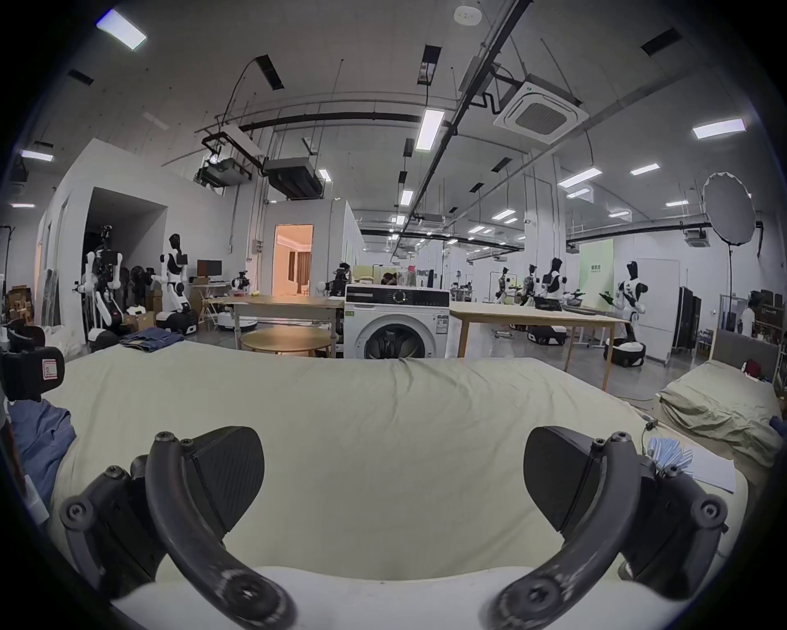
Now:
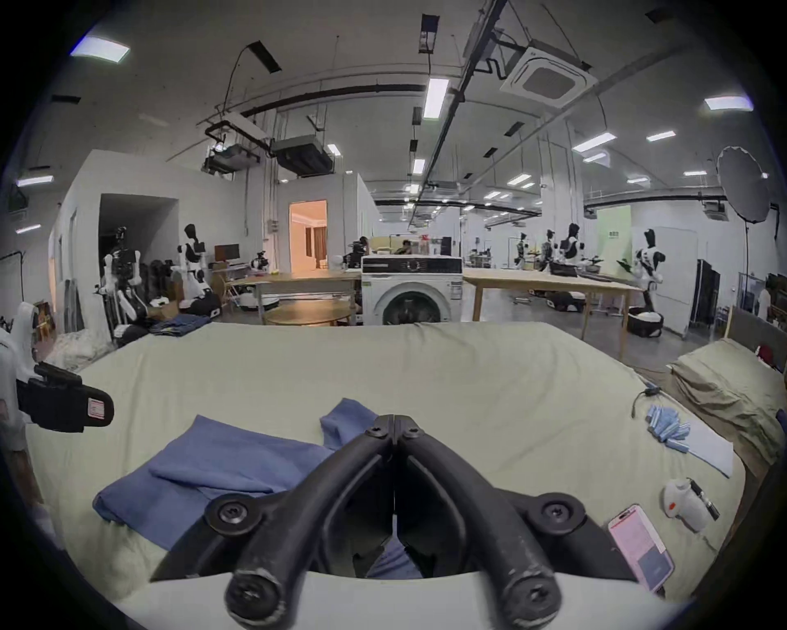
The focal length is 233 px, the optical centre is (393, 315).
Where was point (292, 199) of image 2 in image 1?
[279, 220]
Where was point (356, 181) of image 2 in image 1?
[344, 208]
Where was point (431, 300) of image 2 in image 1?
[415, 333]
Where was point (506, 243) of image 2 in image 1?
[487, 277]
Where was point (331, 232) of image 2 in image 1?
[315, 258]
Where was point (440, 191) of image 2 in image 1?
[425, 224]
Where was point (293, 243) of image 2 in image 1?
[276, 266]
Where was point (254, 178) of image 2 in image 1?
[244, 195]
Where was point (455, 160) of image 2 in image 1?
[441, 193]
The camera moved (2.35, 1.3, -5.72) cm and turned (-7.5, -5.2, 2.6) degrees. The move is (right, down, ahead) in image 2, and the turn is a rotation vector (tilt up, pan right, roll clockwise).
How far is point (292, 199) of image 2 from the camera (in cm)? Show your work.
Same point in image 1: (279, 220)
Lens distortion: too large to triangulate
Depth ≈ 564.8 cm
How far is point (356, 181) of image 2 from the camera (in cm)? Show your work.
Same point in image 1: (344, 208)
Lens distortion: too large to triangulate
Depth ≈ 562.1 cm
